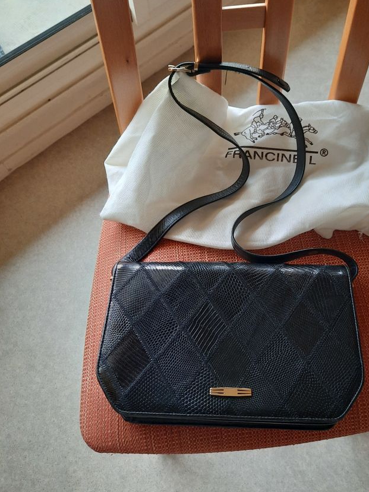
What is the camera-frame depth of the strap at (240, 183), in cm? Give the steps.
Edges: (122, 260), (353, 260)
Physical span parallel to the image plane ≈ 29.6 cm
Apparent span = 353 - 122 = 231 px
Focal length ≈ 430 px
Depth = focal length × physical span / apparent span = 430 × 29.6 / 231 = 55.1 cm
